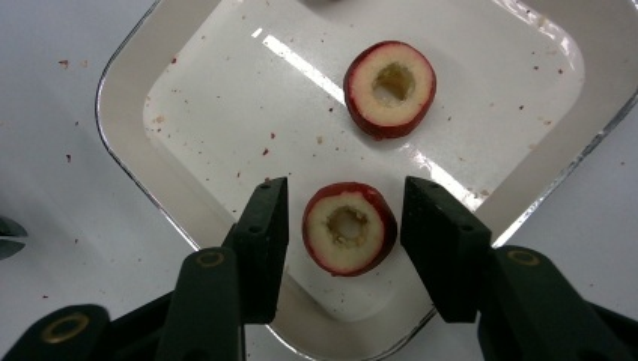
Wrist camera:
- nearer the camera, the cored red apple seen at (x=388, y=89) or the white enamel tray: The cored red apple
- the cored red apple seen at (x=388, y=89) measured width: 2.8 cm
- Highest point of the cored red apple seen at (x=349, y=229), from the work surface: 2.3 cm
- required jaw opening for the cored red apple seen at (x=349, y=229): 2.9 cm
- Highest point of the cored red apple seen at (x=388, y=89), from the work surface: 2.5 cm
